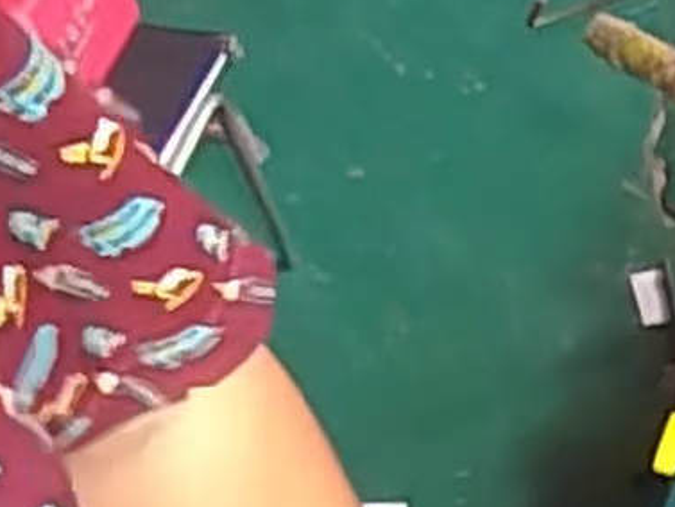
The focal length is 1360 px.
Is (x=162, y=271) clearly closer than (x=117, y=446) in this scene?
Yes

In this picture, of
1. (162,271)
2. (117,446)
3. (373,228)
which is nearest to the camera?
(162,271)

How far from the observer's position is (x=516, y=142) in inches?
73.65

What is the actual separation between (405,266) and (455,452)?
0.29 metres

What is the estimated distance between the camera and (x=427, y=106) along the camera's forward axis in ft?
6.28

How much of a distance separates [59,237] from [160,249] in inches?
0.86

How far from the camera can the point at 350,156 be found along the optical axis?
74.14 inches

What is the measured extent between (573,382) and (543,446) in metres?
0.10

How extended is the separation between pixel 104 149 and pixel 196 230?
4.1 cm

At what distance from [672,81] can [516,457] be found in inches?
29.36

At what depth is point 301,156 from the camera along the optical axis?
74.23 inches

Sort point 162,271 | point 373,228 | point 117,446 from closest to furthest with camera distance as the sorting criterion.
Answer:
point 162,271 → point 117,446 → point 373,228

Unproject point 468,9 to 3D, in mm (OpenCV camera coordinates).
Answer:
(192, -361, 2004)

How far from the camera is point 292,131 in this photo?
6.255 ft

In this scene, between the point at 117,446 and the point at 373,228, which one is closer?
the point at 117,446

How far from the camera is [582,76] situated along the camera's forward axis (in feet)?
6.21

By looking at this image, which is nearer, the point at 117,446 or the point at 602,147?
the point at 117,446

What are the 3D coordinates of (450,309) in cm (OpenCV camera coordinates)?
(14.6, 7.2, 176.4)

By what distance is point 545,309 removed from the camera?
1733mm

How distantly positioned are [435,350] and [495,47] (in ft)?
1.59

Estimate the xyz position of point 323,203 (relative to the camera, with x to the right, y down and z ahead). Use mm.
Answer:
(-17, -68, 1868)

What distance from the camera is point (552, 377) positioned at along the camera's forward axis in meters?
1.67

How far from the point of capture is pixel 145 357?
1.156ft
